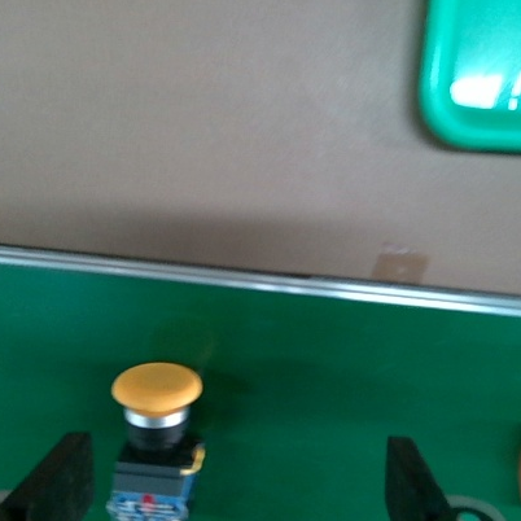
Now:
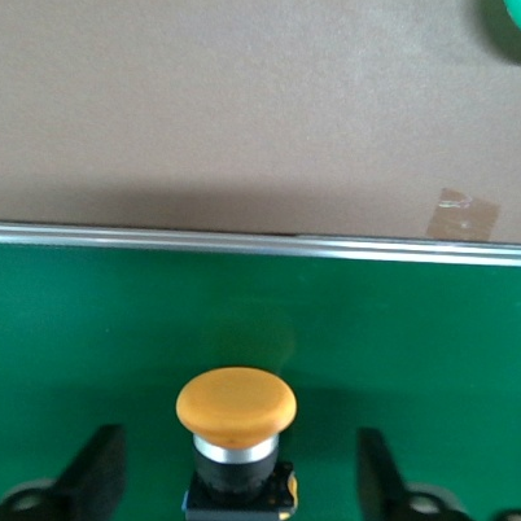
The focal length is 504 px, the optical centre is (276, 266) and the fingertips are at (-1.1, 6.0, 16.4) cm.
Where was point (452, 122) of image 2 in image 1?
[392, 191]
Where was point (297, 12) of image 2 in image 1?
[276, 106]
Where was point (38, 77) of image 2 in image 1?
[78, 141]
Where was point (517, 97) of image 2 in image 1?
[441, 176]
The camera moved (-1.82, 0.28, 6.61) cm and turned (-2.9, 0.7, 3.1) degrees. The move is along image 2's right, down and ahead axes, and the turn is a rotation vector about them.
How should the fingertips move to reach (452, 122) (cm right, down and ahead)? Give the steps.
Match in image 1: (392, 191)
Lens distortion: small
Without the rotation = (392, 191) rotated by (2.9, -0.7, -3.1) degrees = (382, 159)
Parallax in x = 382 - 452 = -70 px
Pixels from centre = 382 - 276 = 106 px
Depth = (focal length × move right - pixels from centre × move ahead) / parallax = (504 × (-1.82) - 106 × 6.61) / (-70) = (-917.28 - 700.66) / (-70) = -1617.94 / (-70) = 23.1 cm
Right of the camera = (x - centre x) × depth / focal length = (452 - 276) × 23.1 / 504 = 8.1 cm
Down from the camera = (y - centre y) × depth / focal length = (122 - 266) × 23.1 / 504 = -6.6 cm
From the fingertips = (right, down, depth) - fingertips = (8.1, -6.6, 23.1) - (-1.1, 6.0, 16.4) = (9.2, -12.6, 6.7) cm
Between the fingers? no
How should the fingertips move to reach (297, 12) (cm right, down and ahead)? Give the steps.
Match in image 1: (276, 106)
Lens distortion: small
Without the rotation = (276, 106) rotated by (2.9, -0.7, -3.1) degrees = (260, 78)
Parallax in y = 78 - 12 = 66 px
Pixels from centre = 78 - 266 = -188 px
Depth = (focal length × move down - pixels from centre × move ahead) / parallax = (504 × 0.28 - (-188) × 6.61) / 66 = (141.12 - (-1242.68)) / 66 = 1383.8 / 66 = 21.0 cm
Right of the camera ≈ 0.9 cm
Down from the camera ≈ -10.8 cm
From the fingertips = (right, down, depth) - fingertips = (0.9, -10.8, 21.0) - (-1.1, 6.0, 16.4) = (2.0, -16.8, 4.6) cm
Between the fingers? no
